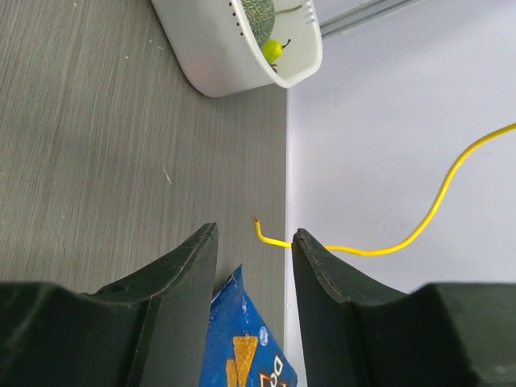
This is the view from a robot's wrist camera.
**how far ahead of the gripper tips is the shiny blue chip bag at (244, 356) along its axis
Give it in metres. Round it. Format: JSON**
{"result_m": 0.03}

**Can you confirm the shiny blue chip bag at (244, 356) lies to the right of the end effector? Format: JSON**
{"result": false}

